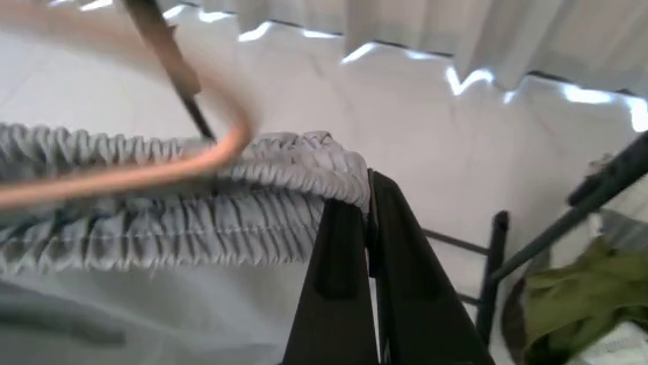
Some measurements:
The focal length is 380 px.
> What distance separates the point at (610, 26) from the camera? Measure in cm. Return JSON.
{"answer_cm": 102.8}
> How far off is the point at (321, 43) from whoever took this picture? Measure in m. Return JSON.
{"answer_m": 1.403}
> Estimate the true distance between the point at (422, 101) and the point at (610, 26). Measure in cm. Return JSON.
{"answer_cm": 54.8}
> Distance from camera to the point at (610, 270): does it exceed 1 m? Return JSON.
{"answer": false}
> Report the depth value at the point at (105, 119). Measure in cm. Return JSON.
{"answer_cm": 128.9}
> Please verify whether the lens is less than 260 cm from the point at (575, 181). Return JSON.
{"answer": true}
